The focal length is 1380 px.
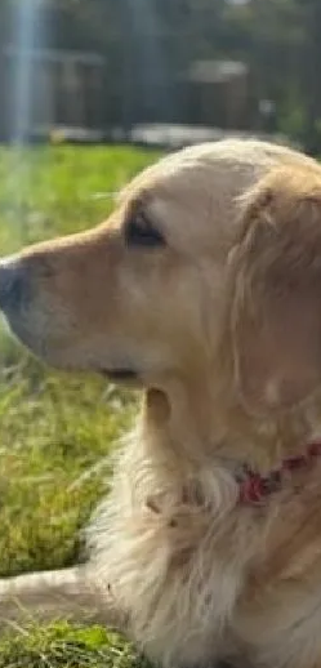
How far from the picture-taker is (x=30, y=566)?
3.20 meters

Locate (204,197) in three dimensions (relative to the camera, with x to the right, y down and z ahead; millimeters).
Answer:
(83, -256, 2593)

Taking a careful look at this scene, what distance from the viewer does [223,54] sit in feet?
75.3

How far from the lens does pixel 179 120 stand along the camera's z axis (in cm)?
2190

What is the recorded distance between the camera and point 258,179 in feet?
8.50

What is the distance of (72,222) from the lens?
7.60m

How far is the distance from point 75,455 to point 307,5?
20622 millimetres

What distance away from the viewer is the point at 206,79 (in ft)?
71.2

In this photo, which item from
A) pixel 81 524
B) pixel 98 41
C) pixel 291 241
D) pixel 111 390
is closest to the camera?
pixel 291 241

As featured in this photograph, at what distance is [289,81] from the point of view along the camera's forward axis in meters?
22.7

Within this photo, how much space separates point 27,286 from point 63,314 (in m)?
0.09

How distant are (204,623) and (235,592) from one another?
0.10 metres

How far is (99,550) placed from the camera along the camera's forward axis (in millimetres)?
3011

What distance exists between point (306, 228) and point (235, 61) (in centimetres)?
2092

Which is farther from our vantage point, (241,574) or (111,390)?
(111,390)

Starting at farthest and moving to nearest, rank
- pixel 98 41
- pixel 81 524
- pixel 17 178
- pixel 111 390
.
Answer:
pixel 98 41, pixel 17 178, pixel 111 390, pixel 81 524

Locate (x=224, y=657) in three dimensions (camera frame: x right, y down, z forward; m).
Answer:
(0.12, 0.62, 2.63)

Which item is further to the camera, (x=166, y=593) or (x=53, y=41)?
(x=53, y=41)

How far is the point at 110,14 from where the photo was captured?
22.1 meters

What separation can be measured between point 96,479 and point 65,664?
0.91m

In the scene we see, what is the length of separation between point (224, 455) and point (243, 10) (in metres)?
22.2

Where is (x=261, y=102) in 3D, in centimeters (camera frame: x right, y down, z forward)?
(161, -370, 2197)

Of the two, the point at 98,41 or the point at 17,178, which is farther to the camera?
the point at 98,41
